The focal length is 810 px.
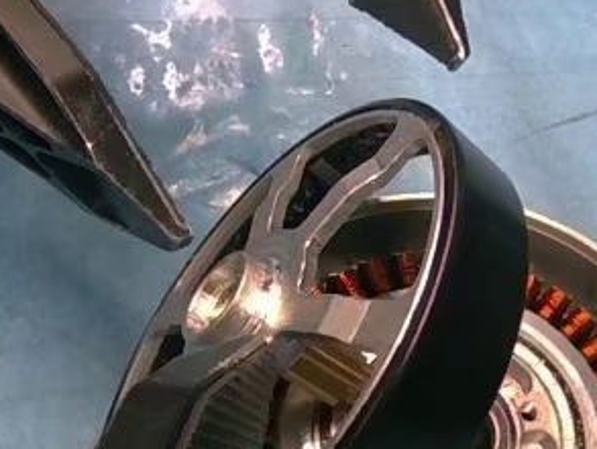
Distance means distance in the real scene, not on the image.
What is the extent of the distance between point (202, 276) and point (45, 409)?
5.0 cm

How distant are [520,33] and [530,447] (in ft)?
0.46

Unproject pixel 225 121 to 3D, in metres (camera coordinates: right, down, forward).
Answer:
(-0.018, -0.026, 0.214)

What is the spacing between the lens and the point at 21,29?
127mm

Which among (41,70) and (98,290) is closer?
(41,70)

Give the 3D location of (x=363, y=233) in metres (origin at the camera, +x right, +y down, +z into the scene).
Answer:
(0.012, 0.002, 0.149)

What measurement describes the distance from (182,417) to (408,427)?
1.20 inches

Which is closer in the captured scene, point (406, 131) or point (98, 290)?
point (406, 131)

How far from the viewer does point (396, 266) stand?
151 mm

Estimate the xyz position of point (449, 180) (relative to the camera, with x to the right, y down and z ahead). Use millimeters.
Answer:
(21, -6, 109)

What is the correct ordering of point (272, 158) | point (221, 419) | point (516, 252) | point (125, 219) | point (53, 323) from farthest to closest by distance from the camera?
1. point (272, 158)
2. point (53, 323)
3. point (125, 219)
4. point (516, 252)
5. point (221, 419)

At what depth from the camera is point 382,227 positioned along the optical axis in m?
0.15

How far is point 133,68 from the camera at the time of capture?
223 mm

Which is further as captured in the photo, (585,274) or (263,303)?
(585,274)

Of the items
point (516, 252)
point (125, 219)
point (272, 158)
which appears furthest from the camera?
point (272, 158)

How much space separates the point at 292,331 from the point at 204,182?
0.09m

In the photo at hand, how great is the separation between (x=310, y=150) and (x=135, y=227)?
32 mm

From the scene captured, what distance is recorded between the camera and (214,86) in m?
0.22

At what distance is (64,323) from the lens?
177 mm

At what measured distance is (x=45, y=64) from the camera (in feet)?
0.41

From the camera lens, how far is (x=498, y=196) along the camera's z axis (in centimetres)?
11.3

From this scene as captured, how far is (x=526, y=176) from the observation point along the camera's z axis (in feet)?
0.67

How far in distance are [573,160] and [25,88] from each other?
0.14m
